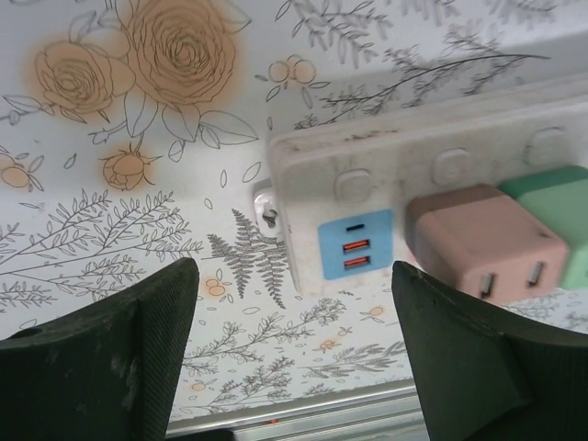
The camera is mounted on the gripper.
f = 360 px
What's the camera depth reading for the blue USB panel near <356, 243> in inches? 6.5
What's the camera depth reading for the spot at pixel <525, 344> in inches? 2.5
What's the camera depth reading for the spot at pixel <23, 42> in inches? 5.0
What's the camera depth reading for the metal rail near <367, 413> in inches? 12.5
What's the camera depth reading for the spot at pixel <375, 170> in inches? 5.7
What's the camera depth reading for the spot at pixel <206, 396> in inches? 10.3
